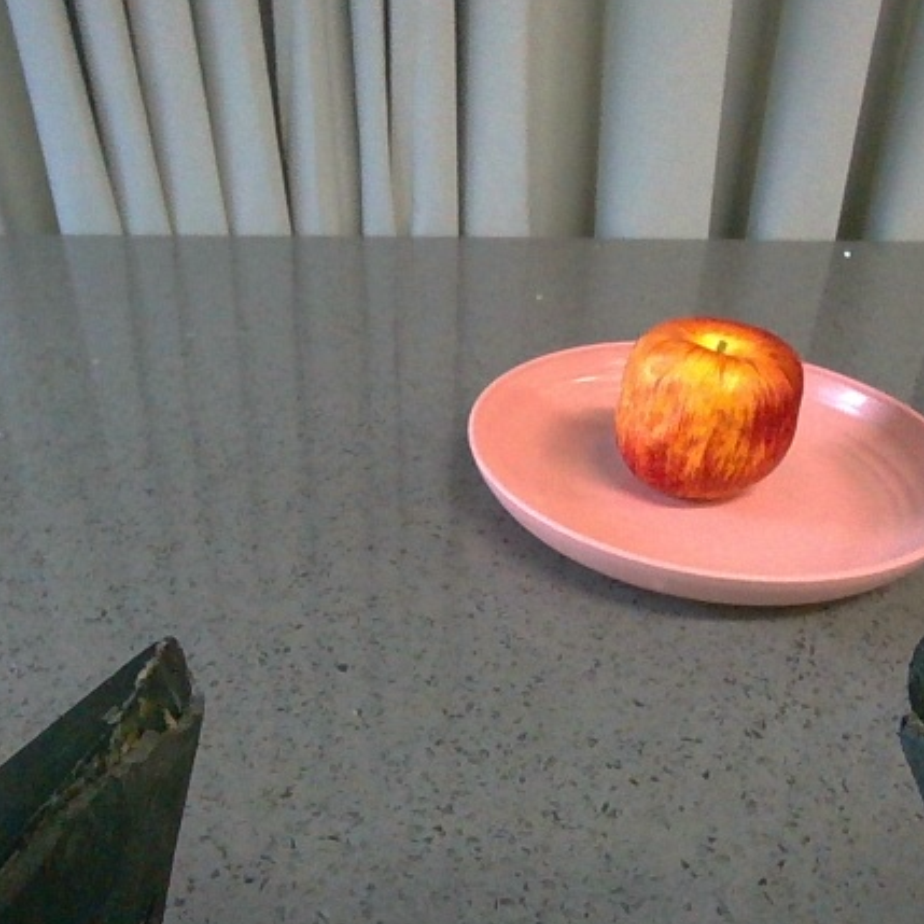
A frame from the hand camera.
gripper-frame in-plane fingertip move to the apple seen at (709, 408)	8.2 cm right and 6.5 cm down
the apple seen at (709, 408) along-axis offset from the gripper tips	19.9 cm
